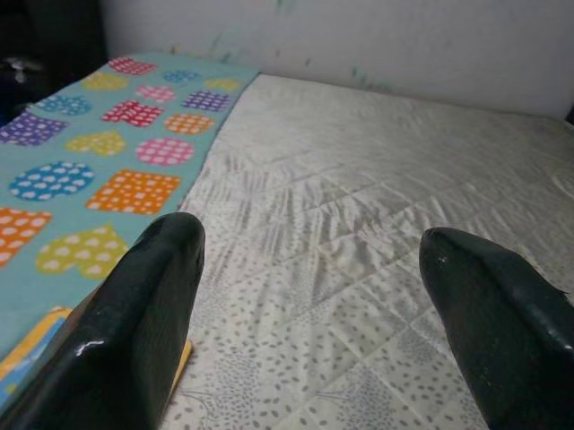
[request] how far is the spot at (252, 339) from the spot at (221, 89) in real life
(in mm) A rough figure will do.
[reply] Looks like 912 mm.
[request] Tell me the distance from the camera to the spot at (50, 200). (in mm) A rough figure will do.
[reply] 629 mm from the camera.
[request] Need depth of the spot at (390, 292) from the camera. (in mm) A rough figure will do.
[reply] Somewhere near 553 mm.
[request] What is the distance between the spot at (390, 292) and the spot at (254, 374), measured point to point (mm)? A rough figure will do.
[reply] approx 244 mm
